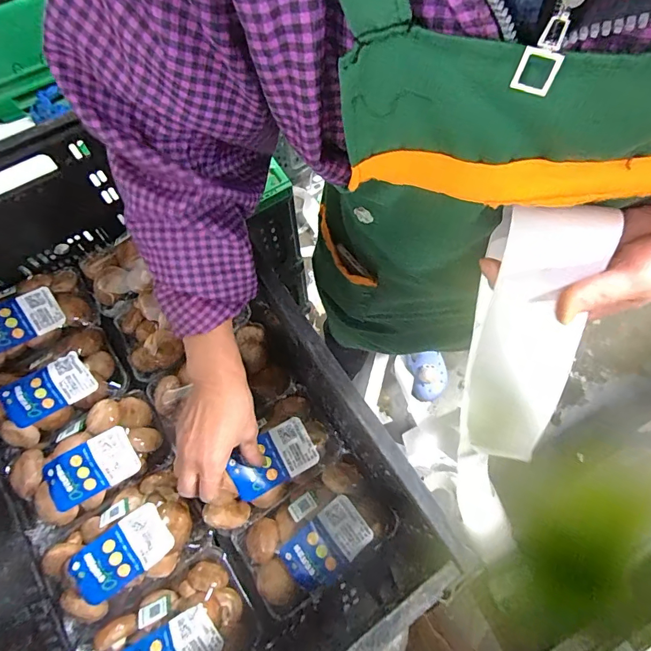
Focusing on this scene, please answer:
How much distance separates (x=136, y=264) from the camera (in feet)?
1.973

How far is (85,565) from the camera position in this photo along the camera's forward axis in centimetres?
44.2

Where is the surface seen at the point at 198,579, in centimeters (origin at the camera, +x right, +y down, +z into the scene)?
(-14.3, 28.7, 46.7)

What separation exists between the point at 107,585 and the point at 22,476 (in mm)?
166

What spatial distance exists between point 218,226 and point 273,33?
17.2 cm

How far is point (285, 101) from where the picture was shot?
8.78 inches

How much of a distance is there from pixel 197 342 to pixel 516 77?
1.076ft

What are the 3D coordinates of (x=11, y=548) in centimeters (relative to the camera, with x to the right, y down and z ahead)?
(-35.8, 25.4, 47.2)

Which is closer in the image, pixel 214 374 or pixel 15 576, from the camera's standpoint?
pixel 214 374

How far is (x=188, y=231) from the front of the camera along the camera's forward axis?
13.56 inches

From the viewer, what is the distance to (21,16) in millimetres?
710

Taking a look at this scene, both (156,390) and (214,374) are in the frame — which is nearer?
(214,374)

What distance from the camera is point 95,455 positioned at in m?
0.487

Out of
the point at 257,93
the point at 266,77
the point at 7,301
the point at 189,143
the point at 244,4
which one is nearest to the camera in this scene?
the point at 244,4

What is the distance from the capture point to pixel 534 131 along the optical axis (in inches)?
7.44

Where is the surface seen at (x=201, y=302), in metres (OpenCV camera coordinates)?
(-0.111, -0.020, 0.370)

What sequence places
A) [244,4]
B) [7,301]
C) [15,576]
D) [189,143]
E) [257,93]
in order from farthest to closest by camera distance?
[7,301] > [15,576] > [189,143] > [257,93] > [244,4]

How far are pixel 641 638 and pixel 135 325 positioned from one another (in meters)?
0.635

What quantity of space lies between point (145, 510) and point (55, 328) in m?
0.281

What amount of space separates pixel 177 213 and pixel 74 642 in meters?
0.490

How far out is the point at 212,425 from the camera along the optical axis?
1.307 ft

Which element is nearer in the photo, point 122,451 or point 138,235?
point 138,235

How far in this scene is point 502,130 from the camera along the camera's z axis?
19.0 centimetres
